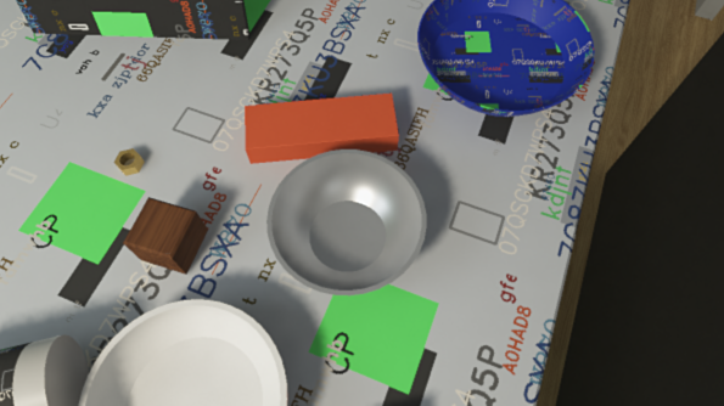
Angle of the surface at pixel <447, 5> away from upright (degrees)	28°
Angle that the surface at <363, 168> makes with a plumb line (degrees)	27°
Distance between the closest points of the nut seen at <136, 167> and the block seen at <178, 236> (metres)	0.04 m
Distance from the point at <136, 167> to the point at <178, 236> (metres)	0.08 m
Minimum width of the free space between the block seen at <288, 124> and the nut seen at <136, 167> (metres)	0.08 m
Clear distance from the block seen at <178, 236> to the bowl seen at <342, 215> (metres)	0.04 m
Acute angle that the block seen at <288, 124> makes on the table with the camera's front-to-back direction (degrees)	84°
